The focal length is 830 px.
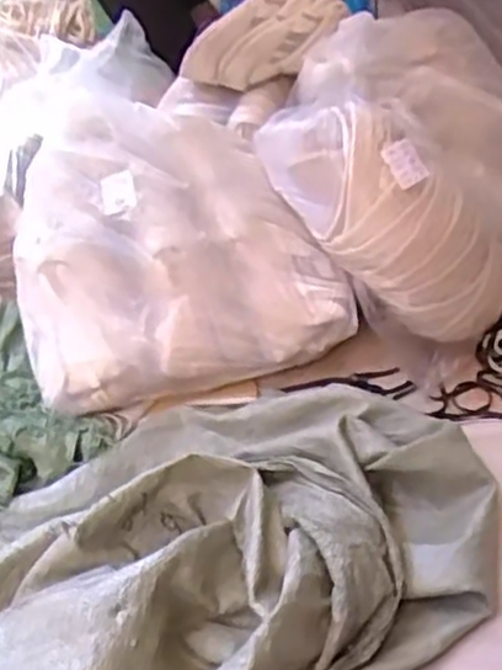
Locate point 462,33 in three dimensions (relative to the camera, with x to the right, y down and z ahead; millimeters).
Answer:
(299, -421, 1207)

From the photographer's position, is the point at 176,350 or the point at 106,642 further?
the point at 176,350

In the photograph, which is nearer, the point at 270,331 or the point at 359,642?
the point at 359,642

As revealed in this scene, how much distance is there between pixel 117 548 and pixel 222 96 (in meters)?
0.84

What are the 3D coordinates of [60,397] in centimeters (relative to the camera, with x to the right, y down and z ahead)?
(-23.4, 7.9, 104.7)

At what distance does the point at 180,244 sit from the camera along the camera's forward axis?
107.6 centimetres

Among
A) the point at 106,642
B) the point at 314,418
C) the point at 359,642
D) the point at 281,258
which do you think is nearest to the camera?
the point at 106,642

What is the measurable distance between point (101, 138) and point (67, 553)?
0.58 meters

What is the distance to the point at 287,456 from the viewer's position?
894 millimetres

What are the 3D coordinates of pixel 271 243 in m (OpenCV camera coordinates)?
(0.028, -0.117, 1.105)

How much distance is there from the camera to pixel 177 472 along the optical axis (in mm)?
881

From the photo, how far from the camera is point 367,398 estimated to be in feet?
3.18

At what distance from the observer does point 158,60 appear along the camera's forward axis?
1.71 meters

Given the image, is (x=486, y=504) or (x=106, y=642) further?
(x=486, y=504)

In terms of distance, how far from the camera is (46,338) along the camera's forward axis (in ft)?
3.54

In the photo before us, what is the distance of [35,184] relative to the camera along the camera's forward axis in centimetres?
113.5

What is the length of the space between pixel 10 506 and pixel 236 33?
79.3 cm

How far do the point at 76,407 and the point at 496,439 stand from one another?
1.685ft

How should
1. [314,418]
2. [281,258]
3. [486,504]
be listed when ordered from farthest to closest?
[281,258], [314,418], [486,504]

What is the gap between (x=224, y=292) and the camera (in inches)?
42.96

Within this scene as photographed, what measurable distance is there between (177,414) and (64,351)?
0.16 m

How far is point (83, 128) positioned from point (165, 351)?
35.9 centimetres

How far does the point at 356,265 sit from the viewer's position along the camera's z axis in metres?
1.01
